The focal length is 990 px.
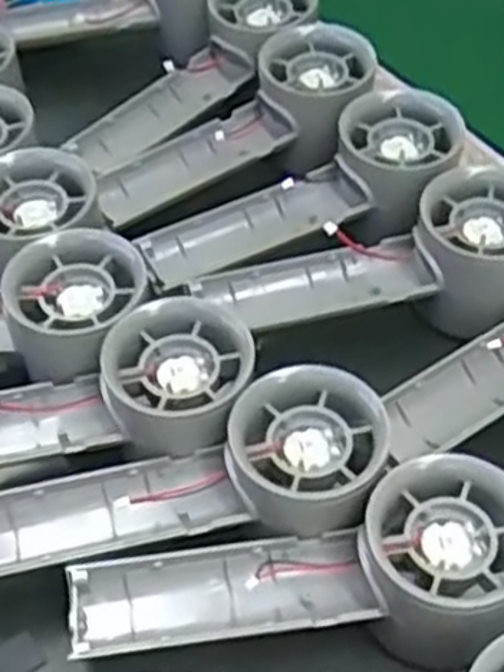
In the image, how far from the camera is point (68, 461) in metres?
0.377

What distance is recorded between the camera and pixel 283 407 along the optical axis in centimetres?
36.5

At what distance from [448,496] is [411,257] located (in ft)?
0.429

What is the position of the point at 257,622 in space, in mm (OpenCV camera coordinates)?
(2, 97, 331)

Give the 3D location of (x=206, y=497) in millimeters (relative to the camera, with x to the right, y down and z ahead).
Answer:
(-17, 60, 364)

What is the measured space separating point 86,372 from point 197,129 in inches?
6.21

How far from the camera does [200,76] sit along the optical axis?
515 mm

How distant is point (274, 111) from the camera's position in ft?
1.610

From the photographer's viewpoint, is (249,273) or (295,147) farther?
(295,147)

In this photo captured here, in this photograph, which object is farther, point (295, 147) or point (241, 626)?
point (295, 147)

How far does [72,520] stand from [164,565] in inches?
1.60

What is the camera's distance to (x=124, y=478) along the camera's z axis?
0.369 m

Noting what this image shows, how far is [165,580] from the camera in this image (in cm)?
34.6

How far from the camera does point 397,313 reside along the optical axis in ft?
1.440

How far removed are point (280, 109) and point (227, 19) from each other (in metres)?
0.066

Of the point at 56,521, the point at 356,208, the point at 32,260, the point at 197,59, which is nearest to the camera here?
the point at 56,521

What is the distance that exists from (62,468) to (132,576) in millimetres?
55

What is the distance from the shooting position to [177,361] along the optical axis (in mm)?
382

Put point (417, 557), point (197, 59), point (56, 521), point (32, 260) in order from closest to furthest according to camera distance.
point (417, 557)
point (56, 521)
point (32, 260)
point (197, 59)

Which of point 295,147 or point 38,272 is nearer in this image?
point 38,272

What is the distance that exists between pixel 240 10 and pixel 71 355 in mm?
233

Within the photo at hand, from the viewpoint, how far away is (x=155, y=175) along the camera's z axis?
0.476 meters

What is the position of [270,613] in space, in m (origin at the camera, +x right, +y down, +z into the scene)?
(0.006, 0.095, 0.335)
